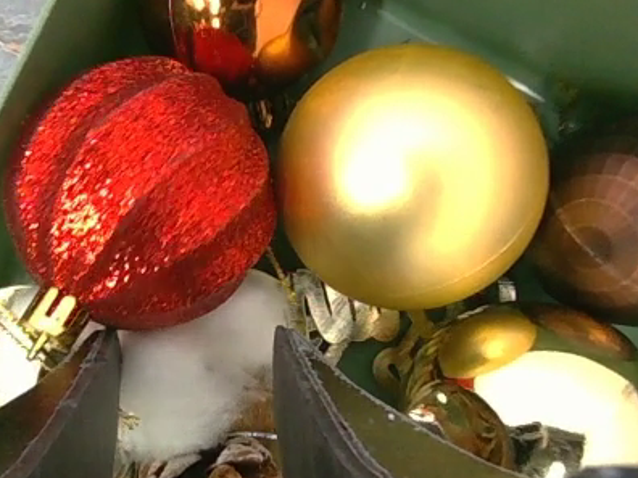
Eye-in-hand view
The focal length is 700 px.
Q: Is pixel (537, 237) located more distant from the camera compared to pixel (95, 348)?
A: yep
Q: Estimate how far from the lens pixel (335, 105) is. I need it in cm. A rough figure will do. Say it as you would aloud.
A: fourteen centimetres
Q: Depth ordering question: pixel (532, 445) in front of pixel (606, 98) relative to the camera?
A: yep
